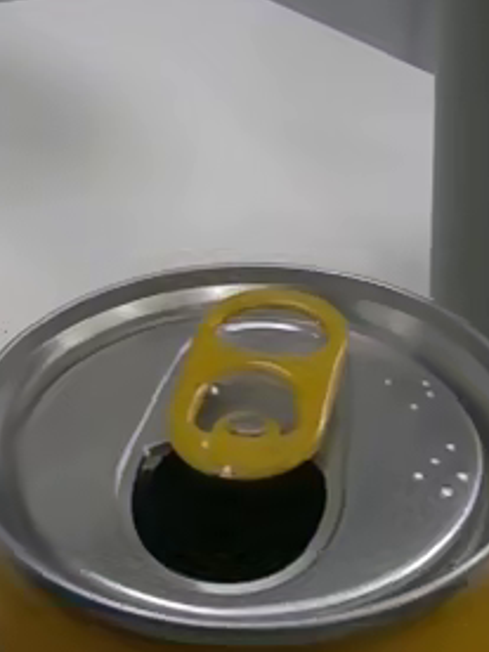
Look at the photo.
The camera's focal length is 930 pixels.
Q1. The surface at x=440, y=81 and the surface at x=213, y=53: which one is nearer to the camera?
A1. the surface at x=440, y=81

Q2. i need the depth for the surface at x=308, y=133
I need it in centimetres.
A2. 49.4cm

Q3. Which is the more distant of the surface at x=364, y=50 and the surface at x=131, y=223?
A3. the surface at x=364, y=50

Q4. Tell me the depth offset from the surface at x=317, y=159 to the surface at x=237, y=8. I need it in centimetres.
A4. 23.0cm

Q5. How much is the distance from the surface at x=213, y=53 to the surface at x=440, y=81? I need it in centimetres.
A5. 35.4cm

